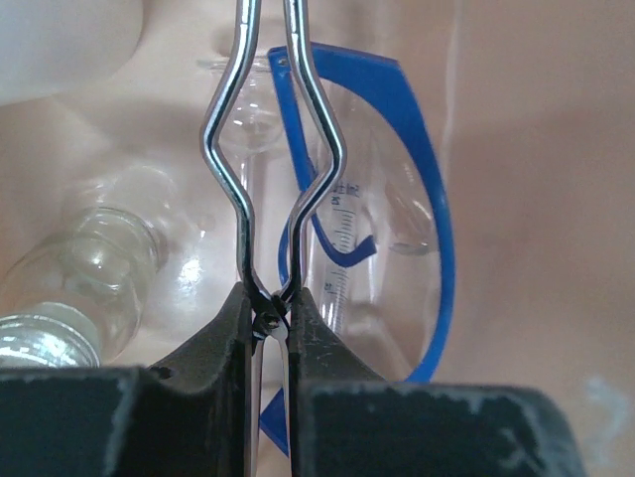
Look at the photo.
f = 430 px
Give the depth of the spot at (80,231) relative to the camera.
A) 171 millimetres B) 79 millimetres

A

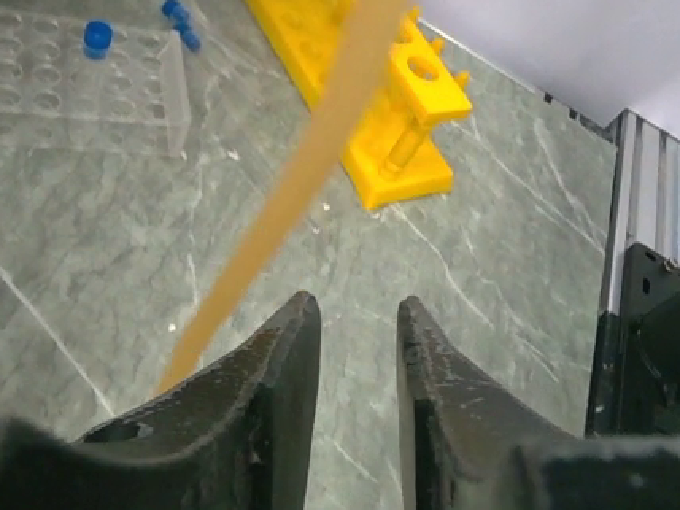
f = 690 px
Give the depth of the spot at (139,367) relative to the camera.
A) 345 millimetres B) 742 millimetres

A

